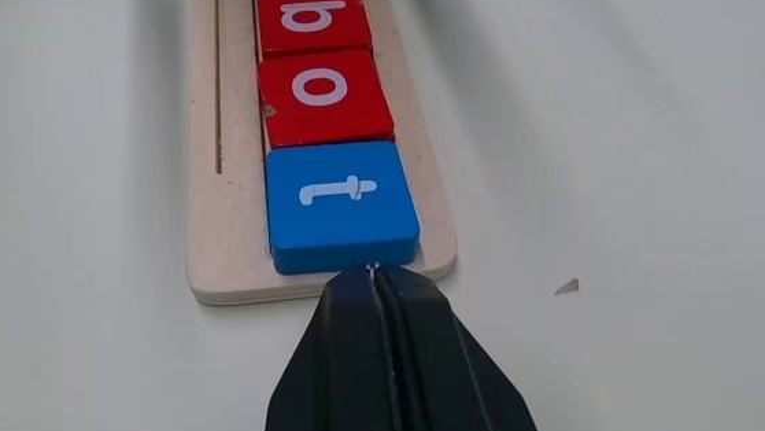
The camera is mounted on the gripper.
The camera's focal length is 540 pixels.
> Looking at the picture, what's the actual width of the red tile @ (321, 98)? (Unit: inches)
Roughly 1.2 inches
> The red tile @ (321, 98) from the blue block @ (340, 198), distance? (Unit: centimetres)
Roughly 3.2 centimetres
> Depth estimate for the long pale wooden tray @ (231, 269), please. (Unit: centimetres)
Roughly 12.4 centimetres
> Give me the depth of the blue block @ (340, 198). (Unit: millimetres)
Roughly 122 millimetres
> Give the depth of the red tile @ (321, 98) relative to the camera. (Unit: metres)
Roughly 0.138 metres
